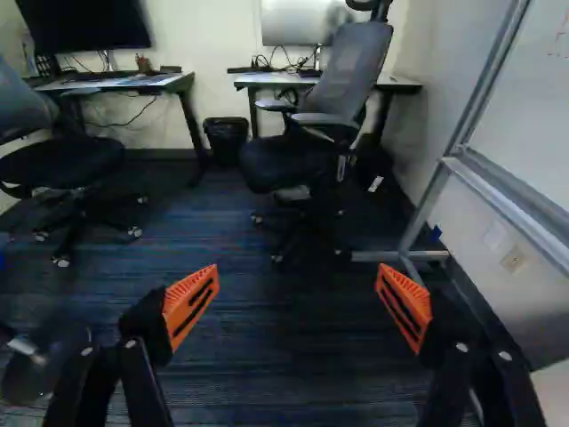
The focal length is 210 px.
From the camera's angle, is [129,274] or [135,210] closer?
[129,274]

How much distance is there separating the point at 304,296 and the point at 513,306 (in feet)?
2.82

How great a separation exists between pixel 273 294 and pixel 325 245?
17.91 inches

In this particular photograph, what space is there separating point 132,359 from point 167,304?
0.03 m

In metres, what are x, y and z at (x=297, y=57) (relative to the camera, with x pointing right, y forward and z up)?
(0.038, 1.658, 1.298)

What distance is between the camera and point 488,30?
91.2 centimetres

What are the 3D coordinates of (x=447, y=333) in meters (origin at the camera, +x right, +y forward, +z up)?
(0.082, 0.111, -0.059)

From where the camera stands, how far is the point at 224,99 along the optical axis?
6.119 ft

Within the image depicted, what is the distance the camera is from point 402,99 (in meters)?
1.67

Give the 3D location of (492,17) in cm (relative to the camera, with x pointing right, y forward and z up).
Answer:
(88.7, 88.5, 91.1)

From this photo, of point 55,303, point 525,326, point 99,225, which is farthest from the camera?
point 99,225

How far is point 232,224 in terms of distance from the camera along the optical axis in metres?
1.46

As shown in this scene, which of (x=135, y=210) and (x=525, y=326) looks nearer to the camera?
(x=525, y=326)

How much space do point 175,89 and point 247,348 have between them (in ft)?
5.58

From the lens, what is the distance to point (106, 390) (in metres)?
0.10

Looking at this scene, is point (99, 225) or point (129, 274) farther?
point (99, 225)

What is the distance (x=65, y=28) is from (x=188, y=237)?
1.76m

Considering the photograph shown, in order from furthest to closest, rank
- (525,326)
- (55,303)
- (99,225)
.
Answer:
(99,225)
(55,303)
(525,326)

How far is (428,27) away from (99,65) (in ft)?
8.12

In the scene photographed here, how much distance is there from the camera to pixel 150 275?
1145 millimetres

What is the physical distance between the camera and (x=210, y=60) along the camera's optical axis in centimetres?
167.3

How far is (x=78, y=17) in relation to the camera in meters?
1.37

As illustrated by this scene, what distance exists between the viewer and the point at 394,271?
0.541ft
